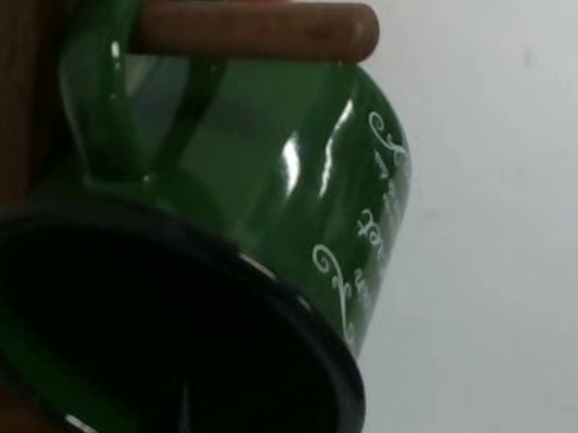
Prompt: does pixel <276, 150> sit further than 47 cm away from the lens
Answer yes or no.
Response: no

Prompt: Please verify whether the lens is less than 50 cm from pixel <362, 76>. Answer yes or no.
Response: yes

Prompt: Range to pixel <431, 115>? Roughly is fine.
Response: Close to 40 cm.

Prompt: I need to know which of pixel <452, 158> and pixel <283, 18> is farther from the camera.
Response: My answer is pixel <452, 158>.

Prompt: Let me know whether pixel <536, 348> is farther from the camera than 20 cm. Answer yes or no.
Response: yes

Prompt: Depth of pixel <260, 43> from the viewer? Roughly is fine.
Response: Estimated at 19 cm.

